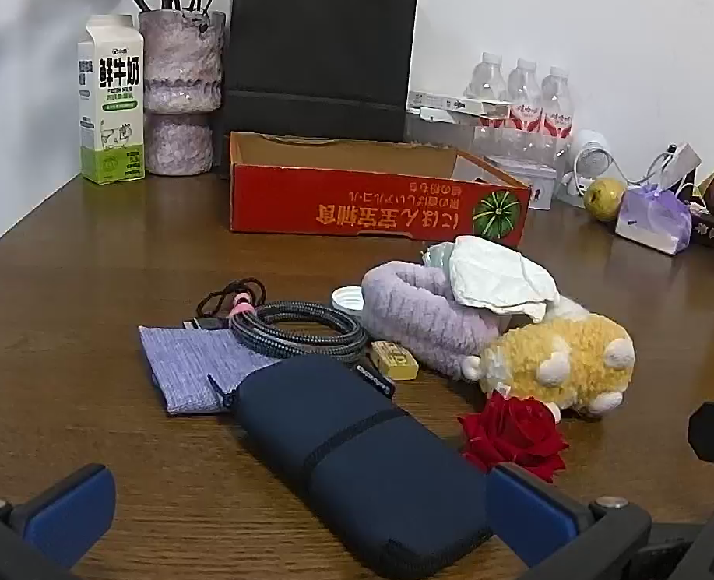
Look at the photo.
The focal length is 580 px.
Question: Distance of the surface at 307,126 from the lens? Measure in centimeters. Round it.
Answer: It's about 80cm away.

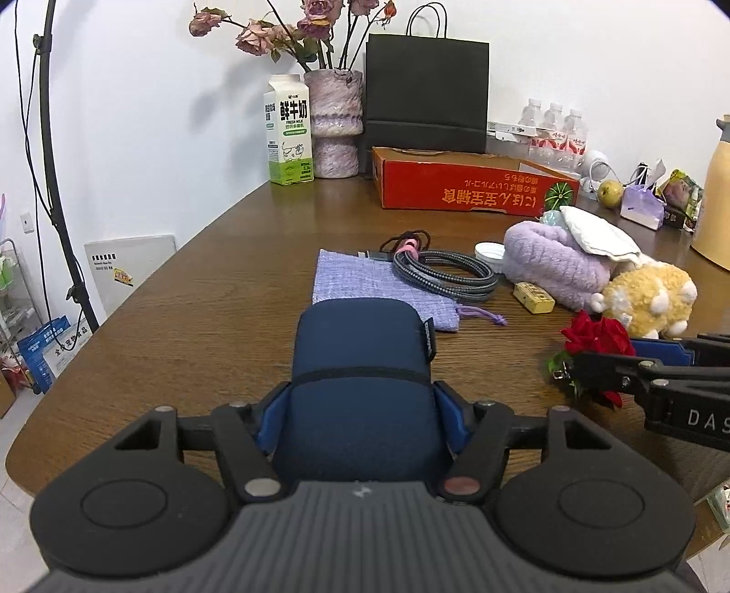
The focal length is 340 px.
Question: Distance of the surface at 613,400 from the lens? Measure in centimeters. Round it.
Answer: It's about 15cm away.

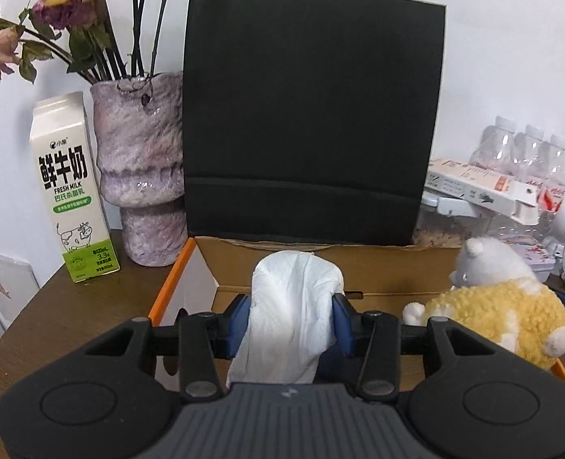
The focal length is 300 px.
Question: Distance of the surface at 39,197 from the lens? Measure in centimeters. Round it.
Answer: It's about 49cm away.

